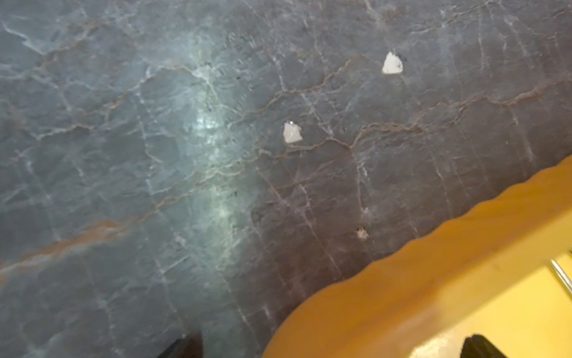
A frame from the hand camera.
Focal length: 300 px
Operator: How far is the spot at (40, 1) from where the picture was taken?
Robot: approximately 10.8cm
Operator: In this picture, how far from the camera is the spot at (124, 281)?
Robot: approximately 10.5cm
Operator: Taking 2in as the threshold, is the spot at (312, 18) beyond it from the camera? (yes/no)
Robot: yes
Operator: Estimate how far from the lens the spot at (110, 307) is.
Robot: approximately 10.4cm
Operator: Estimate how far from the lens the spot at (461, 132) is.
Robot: approximately 11.6cm
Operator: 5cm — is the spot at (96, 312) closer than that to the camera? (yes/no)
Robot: no
